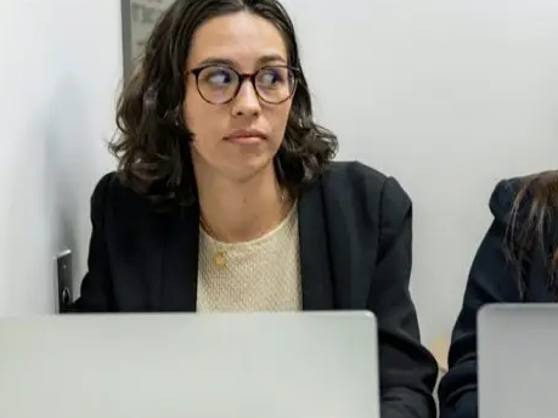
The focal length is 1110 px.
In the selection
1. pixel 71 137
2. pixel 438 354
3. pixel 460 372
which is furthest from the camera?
pixel 438 354

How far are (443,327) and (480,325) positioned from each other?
7.40 feet

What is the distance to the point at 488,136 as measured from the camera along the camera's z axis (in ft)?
10.1

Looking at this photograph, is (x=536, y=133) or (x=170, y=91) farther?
(x=536, y=133)

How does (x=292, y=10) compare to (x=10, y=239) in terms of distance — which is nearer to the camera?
(x=10, y=239)

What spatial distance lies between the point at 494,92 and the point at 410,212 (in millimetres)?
1518

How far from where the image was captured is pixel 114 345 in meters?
0.99

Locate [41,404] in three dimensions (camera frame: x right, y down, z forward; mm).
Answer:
(-210, 173, 1011)

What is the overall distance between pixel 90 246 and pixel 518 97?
1.74 metres

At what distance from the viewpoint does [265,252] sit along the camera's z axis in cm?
158

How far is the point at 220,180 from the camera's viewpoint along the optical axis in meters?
1.57

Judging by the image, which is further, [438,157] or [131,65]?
[438,157]

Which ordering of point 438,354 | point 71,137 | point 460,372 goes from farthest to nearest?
point 438,354 → point 71,137 → point 460,372

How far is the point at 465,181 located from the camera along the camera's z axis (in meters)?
3.10

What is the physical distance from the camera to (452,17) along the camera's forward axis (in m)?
3.05

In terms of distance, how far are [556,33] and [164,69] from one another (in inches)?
67.8

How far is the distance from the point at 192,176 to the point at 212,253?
11cm

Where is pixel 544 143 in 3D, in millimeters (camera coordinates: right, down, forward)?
(738, -181, 3051)

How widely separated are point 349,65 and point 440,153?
0.36m

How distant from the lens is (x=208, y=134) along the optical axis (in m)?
1.48

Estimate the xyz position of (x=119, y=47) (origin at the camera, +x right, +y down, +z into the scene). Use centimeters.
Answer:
(-27, -28, 193)

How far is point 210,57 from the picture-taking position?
149 cm

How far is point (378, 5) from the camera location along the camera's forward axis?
309 centimetres
